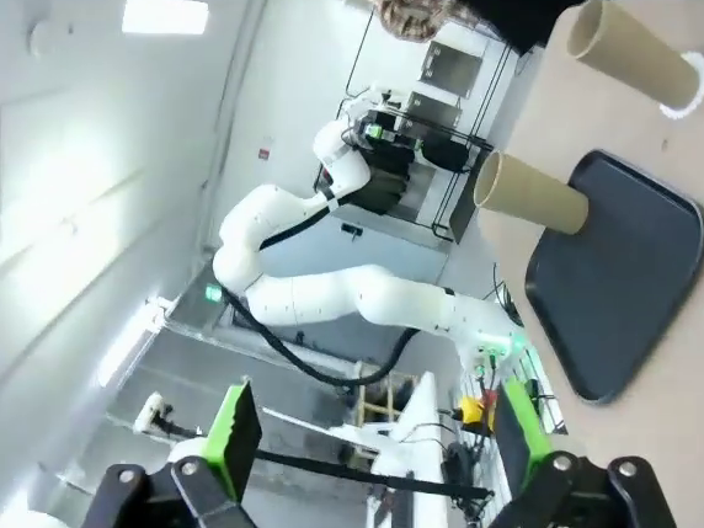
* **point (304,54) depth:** 3.69 meters
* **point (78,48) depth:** 1.82 meters
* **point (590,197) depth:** 0.58 meters
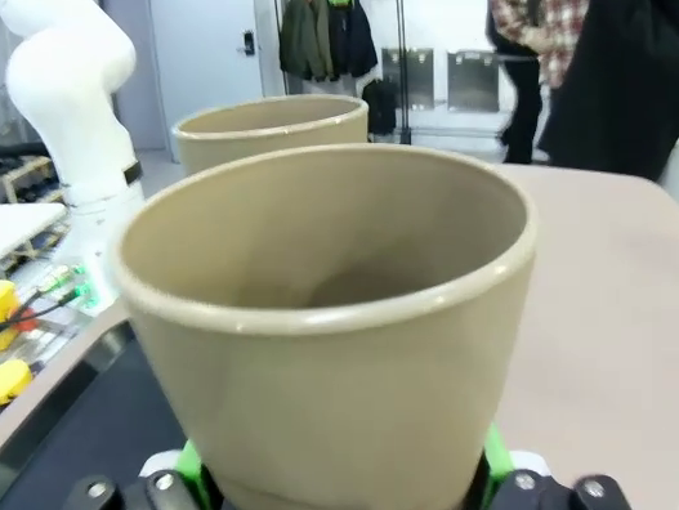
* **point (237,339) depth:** 0.06 meters
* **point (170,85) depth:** 3.96 meters
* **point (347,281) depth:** 0.14 meters
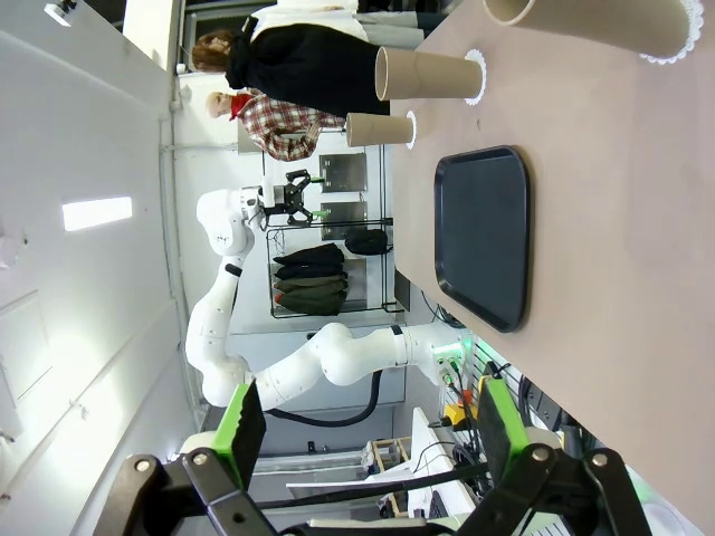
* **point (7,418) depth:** 1.45 meters
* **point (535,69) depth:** 0.43 meters
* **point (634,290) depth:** 0.33 meters
